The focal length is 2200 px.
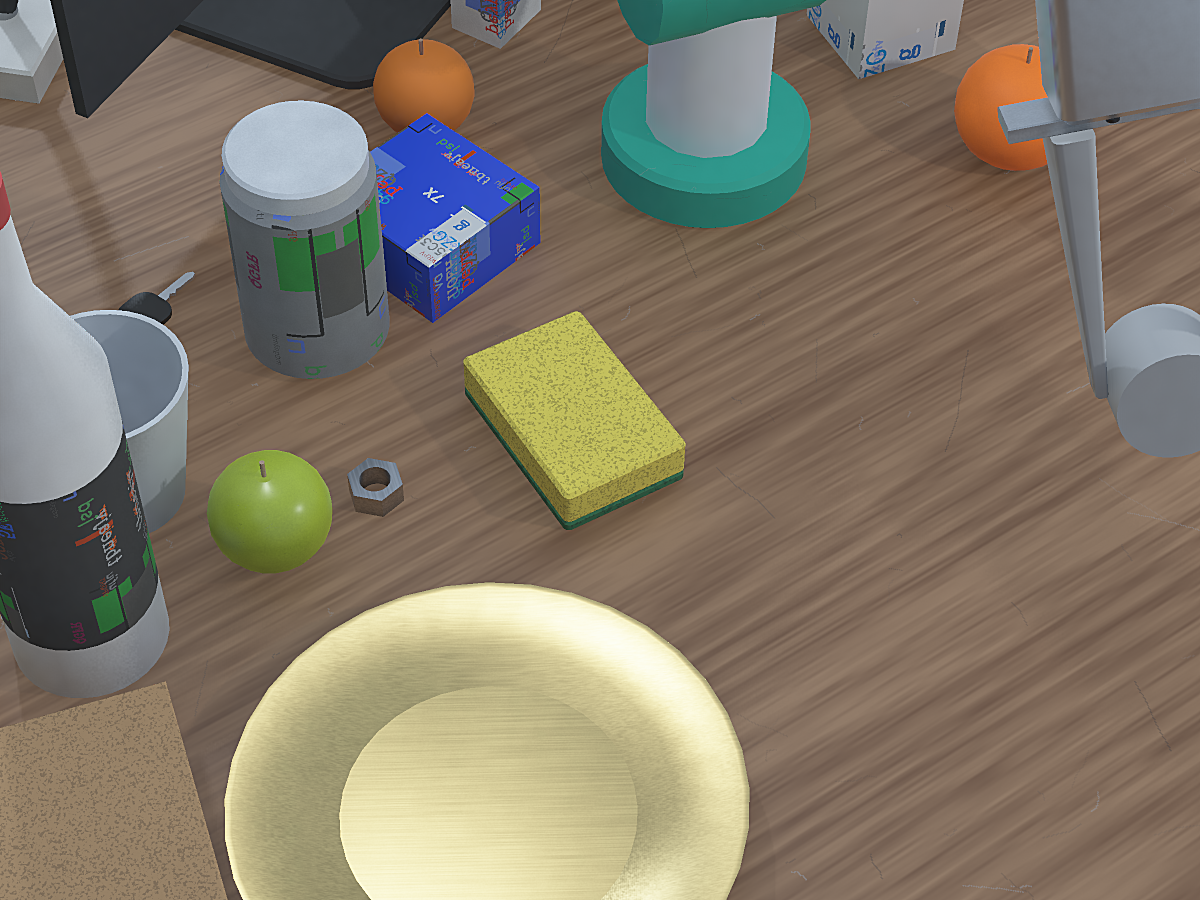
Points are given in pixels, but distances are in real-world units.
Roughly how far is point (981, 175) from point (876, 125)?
73 millimetres

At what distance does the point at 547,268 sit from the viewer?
1247 millimetres

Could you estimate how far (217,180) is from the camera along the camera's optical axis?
1.290 metres

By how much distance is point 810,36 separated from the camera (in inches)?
54.33

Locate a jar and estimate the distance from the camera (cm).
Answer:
[305,238], 110.3 cm

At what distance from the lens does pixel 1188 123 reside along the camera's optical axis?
4.370 feet

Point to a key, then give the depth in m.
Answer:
[156, 302], 1.222 m

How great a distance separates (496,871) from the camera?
0.996 metres

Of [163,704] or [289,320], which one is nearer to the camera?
[163,704]

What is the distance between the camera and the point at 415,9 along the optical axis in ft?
4.516

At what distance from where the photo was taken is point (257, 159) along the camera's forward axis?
43.36 inches

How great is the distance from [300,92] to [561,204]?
0.186m

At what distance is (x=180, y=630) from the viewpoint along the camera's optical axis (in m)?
1.084

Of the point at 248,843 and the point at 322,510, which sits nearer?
the point at 248,843

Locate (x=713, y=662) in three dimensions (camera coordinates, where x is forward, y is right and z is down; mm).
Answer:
(1075, 55, 104)

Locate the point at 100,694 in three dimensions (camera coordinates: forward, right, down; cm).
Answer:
(105.8, -24.0, 11.7)

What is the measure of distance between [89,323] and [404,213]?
0.643 feet

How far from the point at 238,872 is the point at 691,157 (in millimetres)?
499
